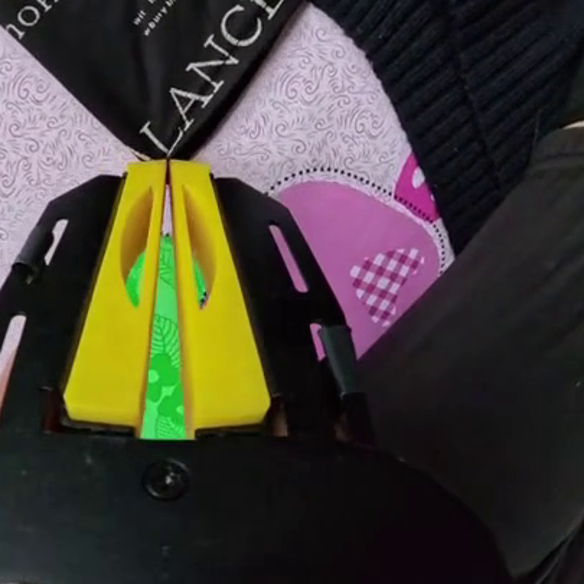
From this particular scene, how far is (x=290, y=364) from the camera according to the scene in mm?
80

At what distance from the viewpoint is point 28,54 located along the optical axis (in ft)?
0.45

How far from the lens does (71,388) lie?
6.4 centimetres

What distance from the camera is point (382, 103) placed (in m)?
0.20

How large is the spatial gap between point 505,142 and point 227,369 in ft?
0.68

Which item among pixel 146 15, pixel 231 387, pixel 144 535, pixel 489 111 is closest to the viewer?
pixel 144 535

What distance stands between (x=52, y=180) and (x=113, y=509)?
172mm

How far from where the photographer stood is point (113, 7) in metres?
0.14

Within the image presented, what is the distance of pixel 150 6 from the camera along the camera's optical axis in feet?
0.47

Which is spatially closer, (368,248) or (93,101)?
(93,101)

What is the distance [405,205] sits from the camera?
227mm

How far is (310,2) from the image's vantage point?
0.545 ft

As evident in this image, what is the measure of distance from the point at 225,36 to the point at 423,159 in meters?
0.12

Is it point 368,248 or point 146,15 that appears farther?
point 368,248

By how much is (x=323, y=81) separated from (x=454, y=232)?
11.9cm

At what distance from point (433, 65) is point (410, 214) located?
8.0 centimetres

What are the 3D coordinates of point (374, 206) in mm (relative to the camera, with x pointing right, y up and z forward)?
(46, 44, 221)

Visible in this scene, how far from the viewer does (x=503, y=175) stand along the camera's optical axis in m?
0.22

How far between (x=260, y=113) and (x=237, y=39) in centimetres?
3.7

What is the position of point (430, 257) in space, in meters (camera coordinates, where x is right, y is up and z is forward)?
(0.084, 0.017, 0.246)

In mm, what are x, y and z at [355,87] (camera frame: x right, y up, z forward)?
(37, 99, 190)

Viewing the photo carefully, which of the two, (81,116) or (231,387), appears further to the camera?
(81,116)

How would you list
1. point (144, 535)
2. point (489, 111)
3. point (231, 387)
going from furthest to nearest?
point (489, 111) → point (231, 387) → point (144, 535)
